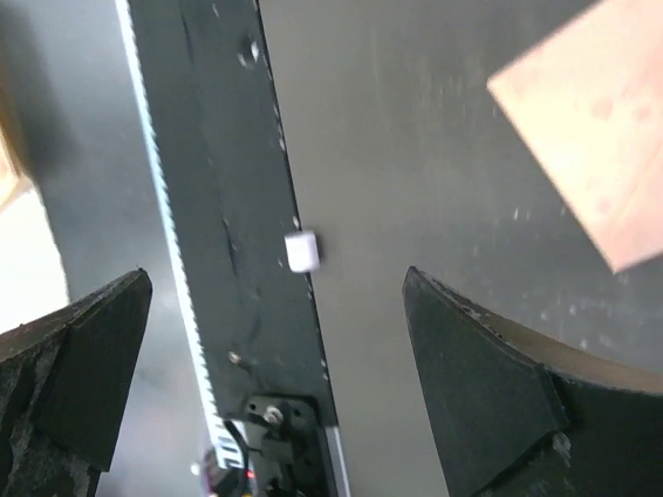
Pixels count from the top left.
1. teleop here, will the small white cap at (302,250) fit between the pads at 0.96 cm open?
no
